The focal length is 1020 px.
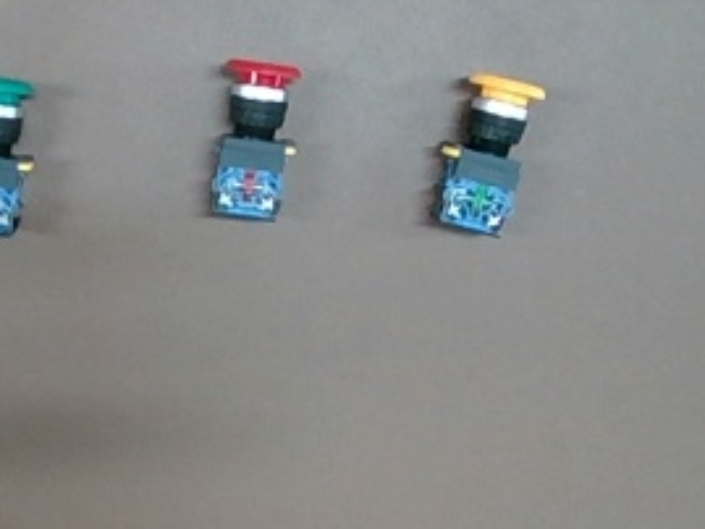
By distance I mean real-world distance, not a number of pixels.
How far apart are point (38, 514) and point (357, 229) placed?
0.785ft

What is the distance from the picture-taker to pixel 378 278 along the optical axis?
0.56m

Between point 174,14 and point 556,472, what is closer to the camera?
point 174,14

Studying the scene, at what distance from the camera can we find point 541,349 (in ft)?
1.88

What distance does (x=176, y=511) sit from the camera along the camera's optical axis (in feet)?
1.83

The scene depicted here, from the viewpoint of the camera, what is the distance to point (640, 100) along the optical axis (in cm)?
56.2

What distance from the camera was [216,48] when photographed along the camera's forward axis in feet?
1.73

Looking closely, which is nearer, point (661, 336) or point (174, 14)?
point (174, 14)

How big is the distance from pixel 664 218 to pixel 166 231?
267 mm

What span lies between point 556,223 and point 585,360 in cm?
7.8

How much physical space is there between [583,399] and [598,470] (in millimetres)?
44

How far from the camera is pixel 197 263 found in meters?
0.54

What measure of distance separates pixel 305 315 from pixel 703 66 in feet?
0.80

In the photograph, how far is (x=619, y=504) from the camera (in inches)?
23.41

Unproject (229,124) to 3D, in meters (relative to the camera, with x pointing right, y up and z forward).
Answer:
(-0.065, 0.072, 0.533)

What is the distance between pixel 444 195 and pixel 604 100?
0.329 ft

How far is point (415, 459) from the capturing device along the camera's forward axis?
57.3 centimetres

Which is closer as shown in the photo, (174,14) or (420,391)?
(174,14)

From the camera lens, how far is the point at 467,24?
1.782 ft

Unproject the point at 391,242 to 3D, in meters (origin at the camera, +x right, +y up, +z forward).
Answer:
(0.019, 0.011, 0.554)

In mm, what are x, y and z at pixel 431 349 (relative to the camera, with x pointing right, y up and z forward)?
(42, -48, 565)
